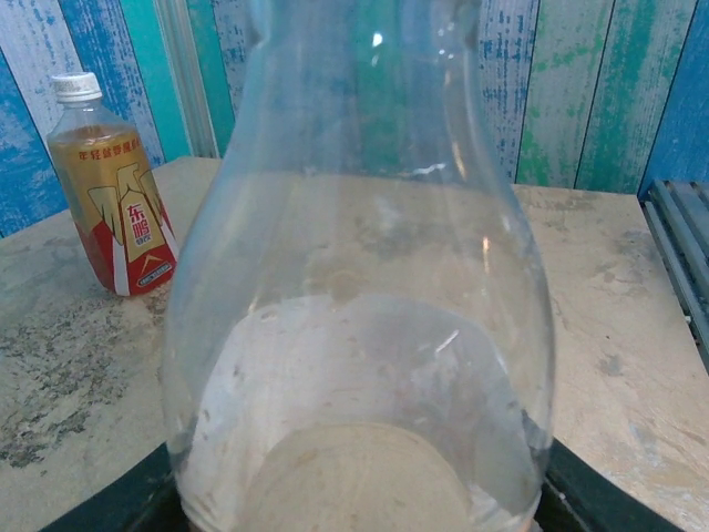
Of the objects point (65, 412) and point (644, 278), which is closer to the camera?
point (65, 412)

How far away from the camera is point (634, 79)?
20.58 inches

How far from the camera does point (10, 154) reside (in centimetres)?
52.4

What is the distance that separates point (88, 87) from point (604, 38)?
55.2 centimetres

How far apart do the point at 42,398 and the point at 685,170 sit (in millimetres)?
728

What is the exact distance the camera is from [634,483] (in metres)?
0.223

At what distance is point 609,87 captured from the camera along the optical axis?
53.6 cm

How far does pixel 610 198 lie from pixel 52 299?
24.26 inches

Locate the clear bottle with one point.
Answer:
[366, 333]

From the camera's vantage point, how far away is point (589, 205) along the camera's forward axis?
0.513 m

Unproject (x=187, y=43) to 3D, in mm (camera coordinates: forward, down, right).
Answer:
(710, -369, -279)

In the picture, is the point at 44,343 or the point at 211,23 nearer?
the point at 44,343

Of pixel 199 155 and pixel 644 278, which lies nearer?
pixel 644 278

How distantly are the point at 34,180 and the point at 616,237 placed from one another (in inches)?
27.52

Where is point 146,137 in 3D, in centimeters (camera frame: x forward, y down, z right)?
(70.4, -21.1, -34.4)

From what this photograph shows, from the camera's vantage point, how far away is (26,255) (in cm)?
47.0

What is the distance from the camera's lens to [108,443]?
0.847 feet

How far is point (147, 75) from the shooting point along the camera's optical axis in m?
0.689
